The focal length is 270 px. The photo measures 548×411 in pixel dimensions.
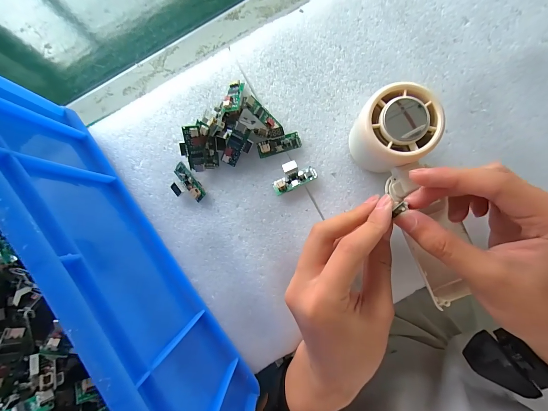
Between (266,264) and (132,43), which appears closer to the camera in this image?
(266,264)

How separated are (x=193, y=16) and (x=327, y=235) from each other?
0.283 m

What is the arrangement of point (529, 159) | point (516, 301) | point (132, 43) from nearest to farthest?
point (516, 301), point (529, 159), point (132, 43)

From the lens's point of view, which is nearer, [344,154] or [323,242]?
[323,242]

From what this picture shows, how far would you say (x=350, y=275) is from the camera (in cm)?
16.7

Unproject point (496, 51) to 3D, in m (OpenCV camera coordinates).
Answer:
(0.197, -0.136, 0.236)

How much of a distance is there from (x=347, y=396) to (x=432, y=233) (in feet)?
0.445

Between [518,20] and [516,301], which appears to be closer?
[516,301]

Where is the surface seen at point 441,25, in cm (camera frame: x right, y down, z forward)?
(15.1, -16.2, 24.0)

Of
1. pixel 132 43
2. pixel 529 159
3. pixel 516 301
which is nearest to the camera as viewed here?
pixel 516 301

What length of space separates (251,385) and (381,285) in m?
0.143

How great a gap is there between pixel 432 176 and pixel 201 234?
18.8 centimetres

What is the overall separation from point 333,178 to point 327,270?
3.74 inches

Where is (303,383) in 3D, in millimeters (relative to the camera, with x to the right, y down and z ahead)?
(24, 145, 216)

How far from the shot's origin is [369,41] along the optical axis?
0.242 m

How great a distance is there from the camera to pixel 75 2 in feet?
1.009

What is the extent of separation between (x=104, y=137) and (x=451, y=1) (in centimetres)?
34.4

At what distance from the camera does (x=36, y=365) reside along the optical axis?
0.562 feet

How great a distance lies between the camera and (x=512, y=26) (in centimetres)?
23.8

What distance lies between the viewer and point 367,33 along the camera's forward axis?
242mm

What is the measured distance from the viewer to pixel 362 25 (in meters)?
0.244

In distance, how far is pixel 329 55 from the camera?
0.801 ft

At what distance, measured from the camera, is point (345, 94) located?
0.791 feet
